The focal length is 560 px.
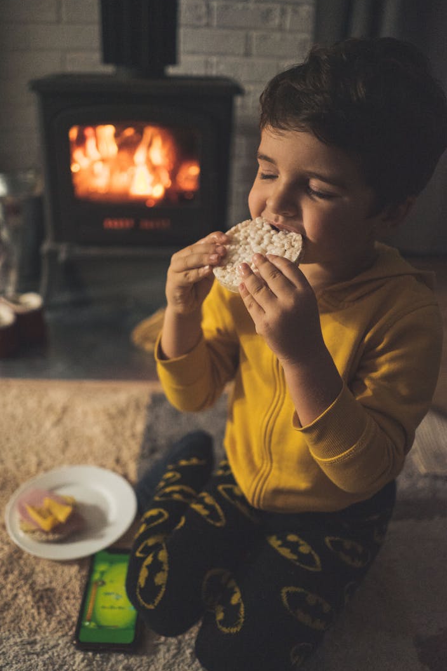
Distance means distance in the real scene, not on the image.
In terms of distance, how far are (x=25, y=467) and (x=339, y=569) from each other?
0.75m

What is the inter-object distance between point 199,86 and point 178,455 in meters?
1.10

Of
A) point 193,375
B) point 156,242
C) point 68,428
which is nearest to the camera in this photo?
point 193,375

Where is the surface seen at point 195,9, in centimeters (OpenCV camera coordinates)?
(-10, -110, 191)

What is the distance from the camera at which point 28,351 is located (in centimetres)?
176

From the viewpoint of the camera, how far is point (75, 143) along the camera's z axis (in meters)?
1.76

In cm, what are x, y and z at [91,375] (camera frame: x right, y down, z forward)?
(-39, 12, 165)

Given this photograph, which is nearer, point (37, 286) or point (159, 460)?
point (159, 460)

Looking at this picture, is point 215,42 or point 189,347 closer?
point 189,347

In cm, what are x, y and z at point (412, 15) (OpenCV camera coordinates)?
(36, -61, 109)

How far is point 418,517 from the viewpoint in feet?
3.93

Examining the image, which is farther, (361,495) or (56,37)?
(56,37)

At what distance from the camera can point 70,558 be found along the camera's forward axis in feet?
3.38

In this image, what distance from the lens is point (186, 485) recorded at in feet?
3.50

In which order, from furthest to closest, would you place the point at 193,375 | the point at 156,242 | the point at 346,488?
the point at 156,242 → the point at 193,375 → the point at 346,488

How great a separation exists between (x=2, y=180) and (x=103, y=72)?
532mm

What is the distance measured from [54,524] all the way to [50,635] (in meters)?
0.19

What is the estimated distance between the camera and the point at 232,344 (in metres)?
1.01

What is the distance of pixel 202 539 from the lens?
937 mm

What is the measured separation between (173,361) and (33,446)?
2.02 feet

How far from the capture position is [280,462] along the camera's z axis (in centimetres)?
90

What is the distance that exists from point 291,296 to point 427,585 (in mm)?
699

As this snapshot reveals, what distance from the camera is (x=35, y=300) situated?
180 cm
